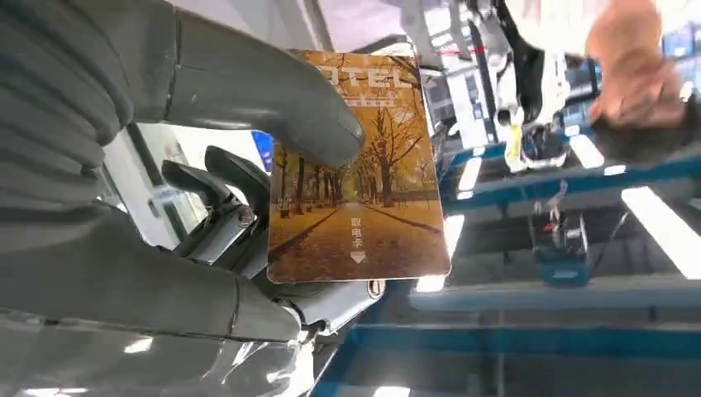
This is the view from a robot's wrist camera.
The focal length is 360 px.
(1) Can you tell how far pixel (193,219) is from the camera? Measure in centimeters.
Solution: 337 cm
